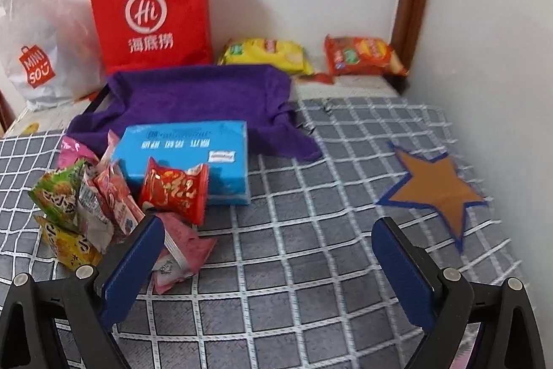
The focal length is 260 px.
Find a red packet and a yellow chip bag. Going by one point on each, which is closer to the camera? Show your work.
Red packet: at (175, 190), depth ≈ 22.0 cm
Yellow chip bag: at (285, 55), depth ≈ 51.6 cm
Compare the depths: 22.0 < 51.6
Closer to the camera: red packet
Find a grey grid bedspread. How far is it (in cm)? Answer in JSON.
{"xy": [292, 314], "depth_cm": 19.2}
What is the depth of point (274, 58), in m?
0.50
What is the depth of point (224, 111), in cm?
41.0
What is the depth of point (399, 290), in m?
0.07
